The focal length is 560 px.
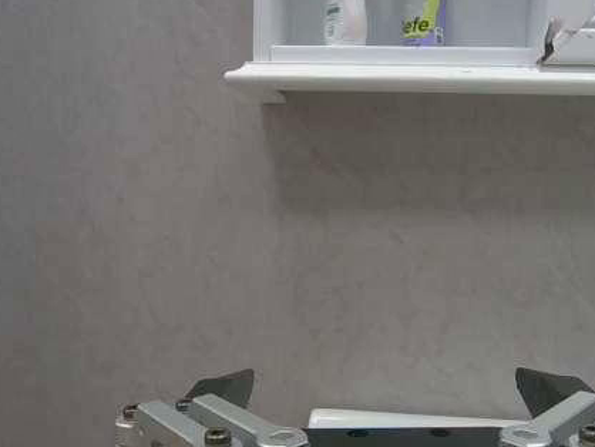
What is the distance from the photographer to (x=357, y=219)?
637 millimetres

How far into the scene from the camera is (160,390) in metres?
0.704

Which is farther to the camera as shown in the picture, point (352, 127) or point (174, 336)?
point (174, 336)

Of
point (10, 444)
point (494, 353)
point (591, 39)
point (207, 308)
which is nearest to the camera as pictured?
point (591, 39)

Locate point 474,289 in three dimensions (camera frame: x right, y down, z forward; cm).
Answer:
(20.0, 7.5, 61.5)

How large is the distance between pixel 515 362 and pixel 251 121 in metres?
0.409

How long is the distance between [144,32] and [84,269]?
0.955 ft

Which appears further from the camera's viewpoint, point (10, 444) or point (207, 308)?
point (10, 444)

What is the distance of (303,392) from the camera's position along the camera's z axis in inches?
26.21

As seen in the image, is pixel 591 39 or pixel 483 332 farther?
pixel 483 332

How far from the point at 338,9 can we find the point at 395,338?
1.178 ft

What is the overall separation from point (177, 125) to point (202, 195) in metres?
0.085

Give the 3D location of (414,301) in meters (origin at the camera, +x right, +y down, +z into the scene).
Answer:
(0.135, 0.089, 0.630)

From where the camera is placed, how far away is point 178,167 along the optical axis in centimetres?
67.6

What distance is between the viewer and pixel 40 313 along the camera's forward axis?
725 millimetres

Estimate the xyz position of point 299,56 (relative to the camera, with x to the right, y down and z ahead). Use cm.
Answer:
(0.3, -15.7, 53.8)

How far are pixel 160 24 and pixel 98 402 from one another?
46.4 centimetres

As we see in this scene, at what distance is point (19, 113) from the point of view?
0.710 m

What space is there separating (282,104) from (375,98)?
0.105 m

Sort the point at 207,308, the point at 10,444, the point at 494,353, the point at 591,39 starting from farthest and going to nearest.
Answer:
1. the point at 10,444
2. the point at 207,308
3. the point at 494,353
4. the point at 591,39

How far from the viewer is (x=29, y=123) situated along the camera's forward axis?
0.708m

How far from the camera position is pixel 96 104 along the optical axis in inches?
27.19

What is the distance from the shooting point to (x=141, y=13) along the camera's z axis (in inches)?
26.46
